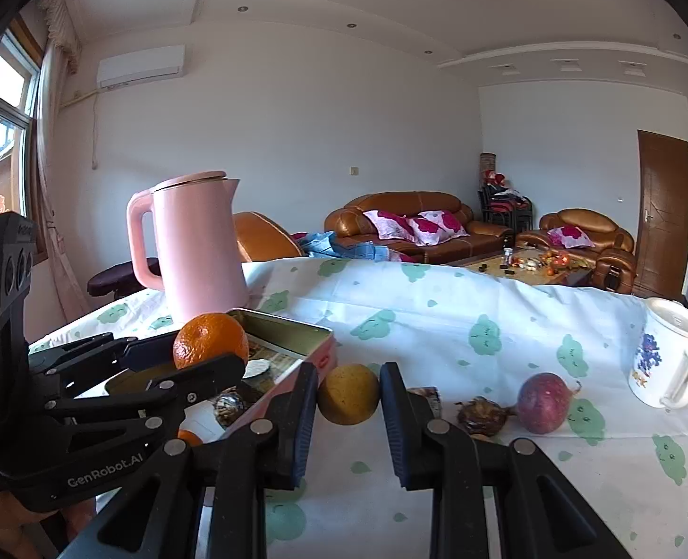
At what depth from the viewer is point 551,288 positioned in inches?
13.17

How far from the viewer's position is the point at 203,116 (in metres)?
2.022

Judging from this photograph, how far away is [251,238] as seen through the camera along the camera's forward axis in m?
1.374

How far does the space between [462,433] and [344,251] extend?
1524 mm

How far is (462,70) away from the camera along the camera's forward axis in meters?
3.159

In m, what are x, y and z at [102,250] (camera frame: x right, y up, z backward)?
(-2.015, 0.276, -1.788)

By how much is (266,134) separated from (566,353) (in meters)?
2.720

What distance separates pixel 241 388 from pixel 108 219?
8.220 ft

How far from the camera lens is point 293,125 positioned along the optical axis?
8.111 feet

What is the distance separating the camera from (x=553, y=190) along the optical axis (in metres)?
3.160

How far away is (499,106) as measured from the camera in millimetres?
3480

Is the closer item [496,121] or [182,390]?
[182,390]

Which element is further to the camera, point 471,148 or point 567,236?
point 471,148

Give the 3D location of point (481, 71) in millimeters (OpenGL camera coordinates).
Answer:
(1990, 3083, -3081)

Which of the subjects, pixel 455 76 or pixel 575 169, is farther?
pixel 455 76

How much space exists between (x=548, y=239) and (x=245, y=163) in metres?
3.247

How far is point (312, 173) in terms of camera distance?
2694 mm

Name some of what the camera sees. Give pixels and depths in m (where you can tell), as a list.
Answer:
- dried brown fruit [481,416]: 0.188 m
- purple passion fruit [545,402]: 0.165 m
- white mug [664,354]
- small yellow fruit [349,395]: 0.106 m
